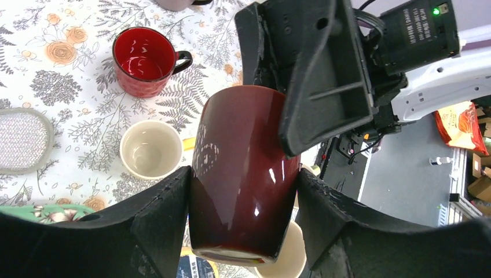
<question>Could you tell me the width of the dark red glossy mug in centimeters?</question>
<answer>5.4 cm.</answer>
<question>How long is the dark red glossy mug please in centimeters?</question>
<answer>9.1 cm.</answer>
